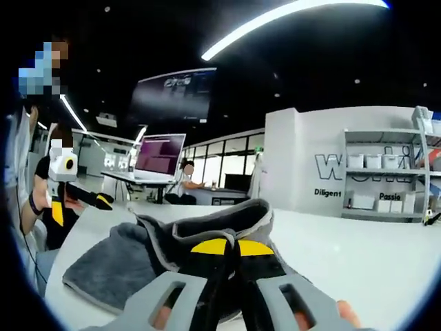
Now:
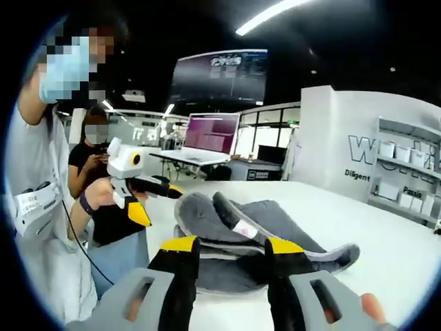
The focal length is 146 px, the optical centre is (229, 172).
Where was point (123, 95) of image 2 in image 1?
[97, 117]
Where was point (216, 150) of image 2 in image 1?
[161, 172]
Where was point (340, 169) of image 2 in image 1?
[308, 190]
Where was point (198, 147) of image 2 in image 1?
[146, 169]
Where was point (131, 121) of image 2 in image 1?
[104, 146]
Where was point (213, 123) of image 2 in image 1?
[161, 145]
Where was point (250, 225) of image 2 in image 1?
moved
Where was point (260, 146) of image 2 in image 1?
[226, 175]
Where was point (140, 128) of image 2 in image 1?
[112, 155]
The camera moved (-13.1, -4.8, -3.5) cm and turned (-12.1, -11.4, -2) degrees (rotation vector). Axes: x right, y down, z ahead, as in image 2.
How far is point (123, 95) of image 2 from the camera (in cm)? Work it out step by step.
Match in image 1: (97, 117)
Lens distortion: too large to triangulate
Depth by eye ≈ 353.0 cm
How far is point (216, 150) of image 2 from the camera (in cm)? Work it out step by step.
Match in image 1: (161, 172)
Lens distortion: too large to triangulate
Depth by eye ≈ 78.1 cm
